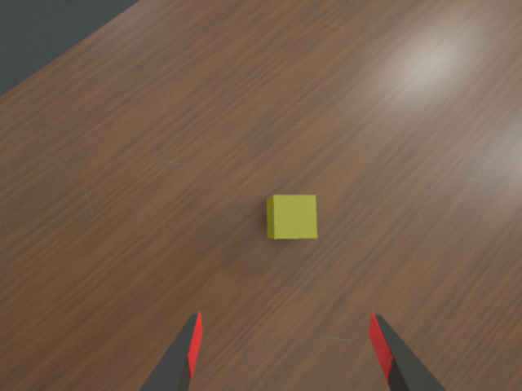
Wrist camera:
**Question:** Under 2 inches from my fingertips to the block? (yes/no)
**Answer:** No

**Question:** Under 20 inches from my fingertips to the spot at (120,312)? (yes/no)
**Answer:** Yes

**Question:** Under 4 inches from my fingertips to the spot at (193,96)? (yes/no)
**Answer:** No

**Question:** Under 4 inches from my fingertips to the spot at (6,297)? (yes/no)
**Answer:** No

